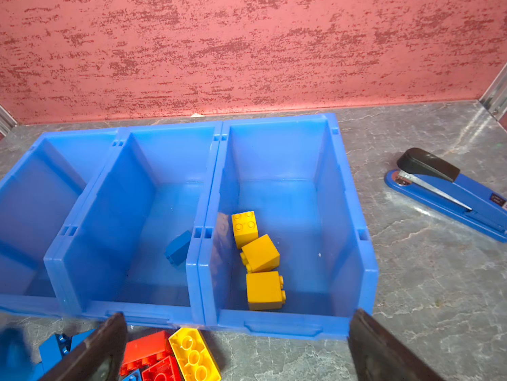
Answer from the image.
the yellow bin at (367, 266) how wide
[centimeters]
I'd put it at 15.3 centimeters.

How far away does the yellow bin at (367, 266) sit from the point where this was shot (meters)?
Roughly 0.186 meters from the viewpoint.

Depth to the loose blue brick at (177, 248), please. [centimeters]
Roughly 30.7 centimeters from the viewpoint.

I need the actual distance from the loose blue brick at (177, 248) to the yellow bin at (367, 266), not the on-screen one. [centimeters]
22.3 centimeters or so.

